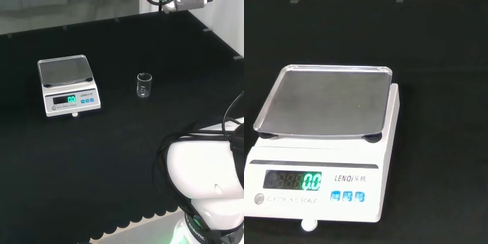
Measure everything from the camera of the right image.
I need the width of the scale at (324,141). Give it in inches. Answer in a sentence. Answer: To fit around the scale at (324,141), the fingers should spread 7.3 inches.
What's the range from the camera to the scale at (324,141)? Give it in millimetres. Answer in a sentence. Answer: The depth of the scale at (324,141) is 578 millimetres.
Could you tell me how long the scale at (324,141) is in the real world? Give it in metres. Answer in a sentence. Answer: Along its longest axis, the scale at (324,141) measures 0.265 metres.
